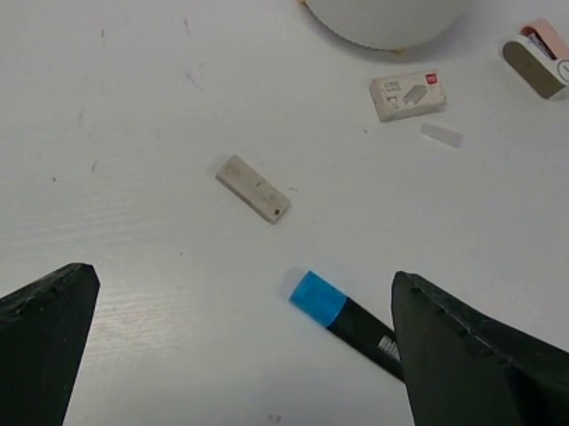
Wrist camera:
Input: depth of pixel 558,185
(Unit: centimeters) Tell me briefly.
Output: Its depth is about 45.5 centimeters.
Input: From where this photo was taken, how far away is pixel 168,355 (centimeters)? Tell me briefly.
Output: I'd say 35.9 centimeters.
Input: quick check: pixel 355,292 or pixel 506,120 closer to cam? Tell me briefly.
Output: Pretty sure it's pixel 355,292.
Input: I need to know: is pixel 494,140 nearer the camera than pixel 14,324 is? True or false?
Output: False
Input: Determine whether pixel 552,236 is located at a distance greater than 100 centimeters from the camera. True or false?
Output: False
